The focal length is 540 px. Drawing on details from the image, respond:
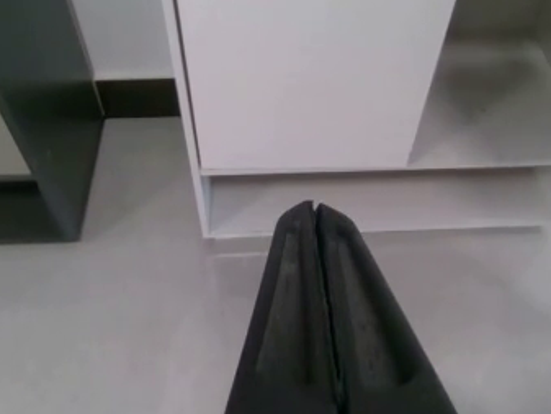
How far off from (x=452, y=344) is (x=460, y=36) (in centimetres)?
45.0

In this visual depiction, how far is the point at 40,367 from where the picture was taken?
0.637 m

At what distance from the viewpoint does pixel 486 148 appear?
2.215 feet

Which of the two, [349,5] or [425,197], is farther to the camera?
[425,197]

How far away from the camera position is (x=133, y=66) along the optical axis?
2.812ft

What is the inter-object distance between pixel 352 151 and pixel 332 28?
16.1 centimetres

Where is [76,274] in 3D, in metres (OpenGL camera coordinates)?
(-0.273, -0.092, -0.722)

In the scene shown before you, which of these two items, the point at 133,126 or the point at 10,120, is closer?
the point at 10,120

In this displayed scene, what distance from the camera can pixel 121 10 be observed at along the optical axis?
790mm

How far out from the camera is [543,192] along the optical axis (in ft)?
2.531

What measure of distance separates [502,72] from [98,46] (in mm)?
596

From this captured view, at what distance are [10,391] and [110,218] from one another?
0.894 feet

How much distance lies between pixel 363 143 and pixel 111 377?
0.409m

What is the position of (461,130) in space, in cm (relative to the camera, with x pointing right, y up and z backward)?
(24.1, 9.8, -69.5)

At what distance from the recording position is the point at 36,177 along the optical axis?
0.644m

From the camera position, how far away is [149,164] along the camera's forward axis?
2.798ft

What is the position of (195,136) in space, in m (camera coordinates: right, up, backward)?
(-0.090, 0.078, -0.609)

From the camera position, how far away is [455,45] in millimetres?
798

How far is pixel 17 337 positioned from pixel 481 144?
25.08 inches

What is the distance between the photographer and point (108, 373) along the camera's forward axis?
633 mm

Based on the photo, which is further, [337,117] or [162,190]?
[162,190]
